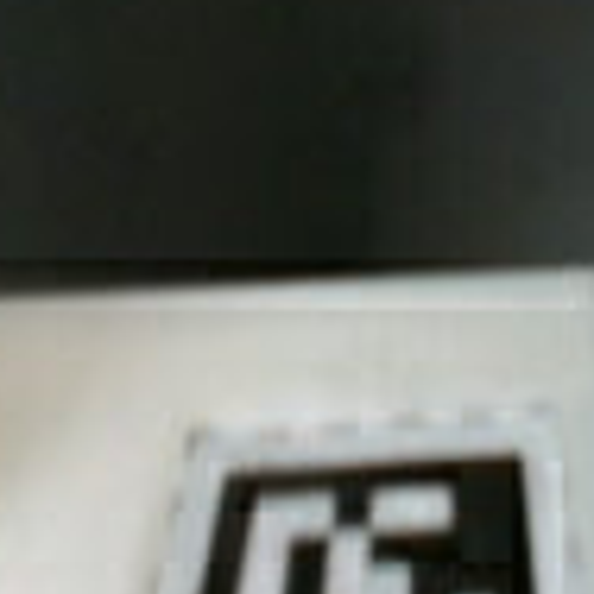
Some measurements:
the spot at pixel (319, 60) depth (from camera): 132 mm
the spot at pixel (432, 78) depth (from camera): 130 mm
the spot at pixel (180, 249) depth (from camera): 140 mm
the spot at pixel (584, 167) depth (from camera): 131 mm
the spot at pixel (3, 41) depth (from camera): 136 mm
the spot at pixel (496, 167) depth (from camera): 132 mm
